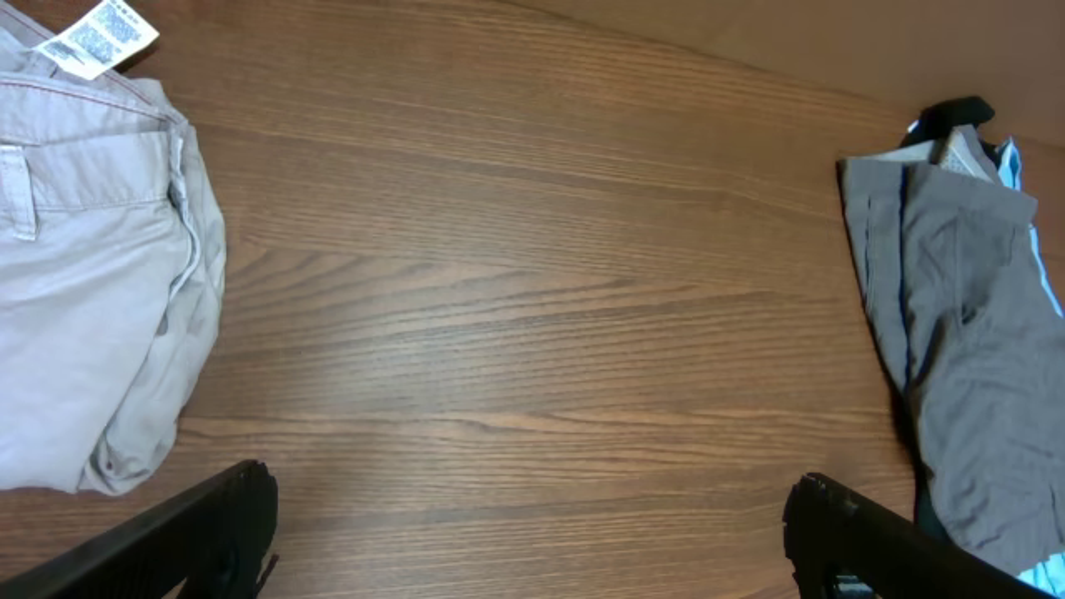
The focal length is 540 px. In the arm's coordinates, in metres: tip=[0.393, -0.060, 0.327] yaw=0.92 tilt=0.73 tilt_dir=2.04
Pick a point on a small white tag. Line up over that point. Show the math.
Small white tag: at (112, 34)
Going straight down, the gripper lands at: (367, 421)
Offset right in the image ≈ -0.188 m
Offset up in the image ≈ 0.258 m
Image right, in the arm's axes = (cos(yaw), sin(yaw)) = (cos(0.92), sin(0.92)) = (0.606, 0.796)
Image up, in the arm's axes = (-sin(yaw), cos(yaw)) = (-0.796, 0.606)
Move = offset right × image right + offset up × image up = -0.188 × (0.606, 0.796) + 0.258 × (-0.796, 0.606) = (-0.319, 0.007) m
New position = tip + move = (0.393, -0.060) + (-0.319, 0.007) = (0.074, -0.053) m
Length of the move = √((-0.319)² + 0.007²) = 0.319 m
Lined up before moving (within 0.02 m)? 0.319 ≥ 0.02, so no
